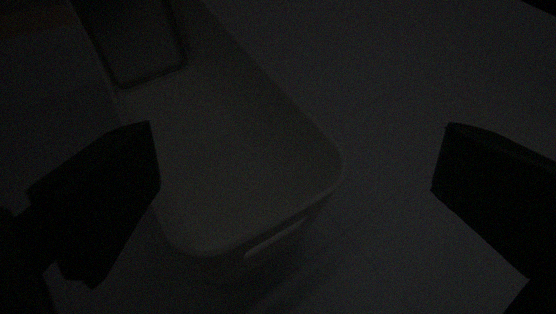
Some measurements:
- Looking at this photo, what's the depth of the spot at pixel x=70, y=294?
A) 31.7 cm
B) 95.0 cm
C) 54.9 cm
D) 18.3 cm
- D
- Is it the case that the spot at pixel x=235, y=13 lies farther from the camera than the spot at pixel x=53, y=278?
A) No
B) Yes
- B
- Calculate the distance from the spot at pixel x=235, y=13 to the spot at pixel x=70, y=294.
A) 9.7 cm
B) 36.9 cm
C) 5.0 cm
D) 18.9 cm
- B
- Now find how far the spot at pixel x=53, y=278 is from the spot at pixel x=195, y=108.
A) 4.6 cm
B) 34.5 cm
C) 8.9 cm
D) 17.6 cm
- D
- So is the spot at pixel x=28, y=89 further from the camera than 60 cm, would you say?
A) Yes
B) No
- B
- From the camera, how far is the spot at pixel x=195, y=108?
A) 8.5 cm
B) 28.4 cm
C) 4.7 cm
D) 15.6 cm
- B
